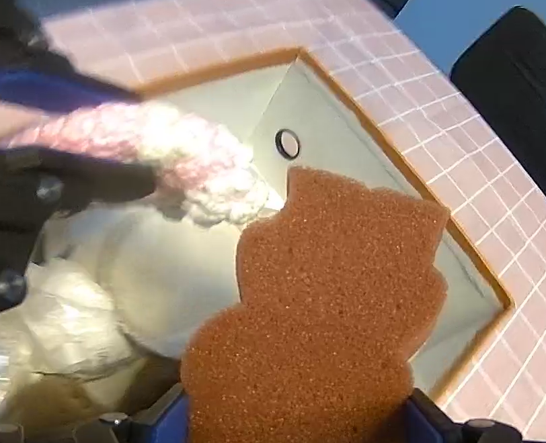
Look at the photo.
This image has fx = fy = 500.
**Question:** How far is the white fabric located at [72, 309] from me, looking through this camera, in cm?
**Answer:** 23.6

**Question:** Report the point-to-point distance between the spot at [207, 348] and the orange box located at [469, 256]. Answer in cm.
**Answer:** 20.0

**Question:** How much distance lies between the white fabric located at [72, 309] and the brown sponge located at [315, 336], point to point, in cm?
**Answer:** 16.7

